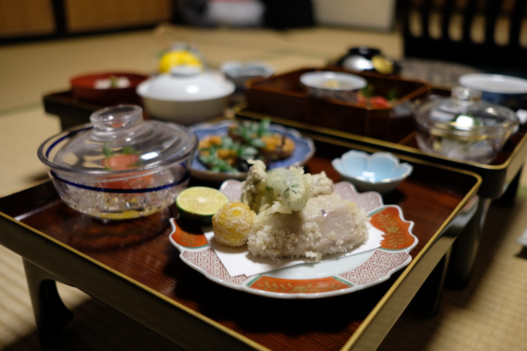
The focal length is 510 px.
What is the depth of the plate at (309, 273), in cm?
45.5
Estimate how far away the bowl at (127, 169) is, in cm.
54.2
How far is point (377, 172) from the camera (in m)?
0.554
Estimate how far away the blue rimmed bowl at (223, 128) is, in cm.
63.3
